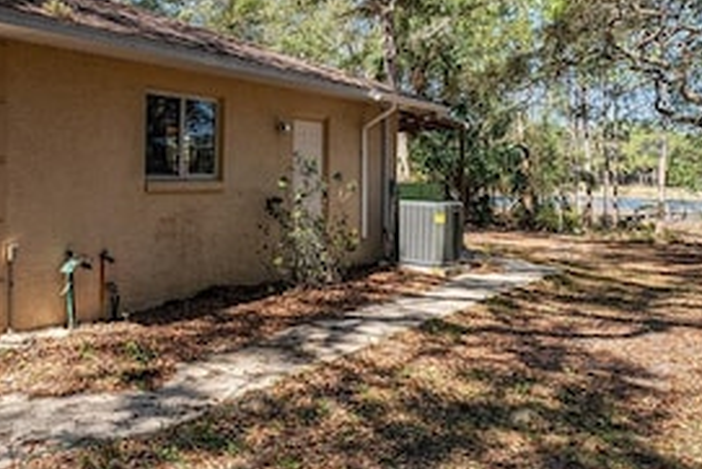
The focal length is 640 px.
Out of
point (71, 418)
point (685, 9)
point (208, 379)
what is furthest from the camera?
point (685, 9)

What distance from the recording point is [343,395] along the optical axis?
4.76 metres

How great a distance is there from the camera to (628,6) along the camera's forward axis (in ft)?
41.7

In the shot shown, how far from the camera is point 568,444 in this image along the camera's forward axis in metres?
4.38

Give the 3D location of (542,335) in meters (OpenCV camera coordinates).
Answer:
(1.75, 0.94, 7.09)

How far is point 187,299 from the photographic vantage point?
23.2 feet

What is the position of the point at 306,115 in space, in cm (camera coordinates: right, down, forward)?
(-69, -169, 888)

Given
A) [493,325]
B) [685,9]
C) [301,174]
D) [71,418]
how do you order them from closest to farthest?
[71,418] < [493,325] < [301,174] < [685,9]

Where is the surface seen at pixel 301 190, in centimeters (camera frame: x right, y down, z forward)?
(-75, -63, 873)

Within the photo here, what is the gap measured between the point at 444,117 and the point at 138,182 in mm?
6812

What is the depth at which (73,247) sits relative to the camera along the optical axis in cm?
563

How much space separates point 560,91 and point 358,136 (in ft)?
33.0

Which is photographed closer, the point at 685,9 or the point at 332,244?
the point at 332,244

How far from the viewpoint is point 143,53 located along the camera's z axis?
5269 millimetres

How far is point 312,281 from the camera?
8443 millimetres

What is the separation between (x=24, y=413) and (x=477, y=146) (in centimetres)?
1779

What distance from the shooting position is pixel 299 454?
3734 millimetres

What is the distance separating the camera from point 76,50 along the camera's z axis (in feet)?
17.4

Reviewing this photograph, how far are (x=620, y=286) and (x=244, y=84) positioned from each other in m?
6.24

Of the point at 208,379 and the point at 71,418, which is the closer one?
the point at 71,418

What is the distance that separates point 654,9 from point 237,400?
11459 millimetres

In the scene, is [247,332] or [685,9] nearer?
[247,332]

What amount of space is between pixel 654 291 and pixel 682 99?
606 centimetres
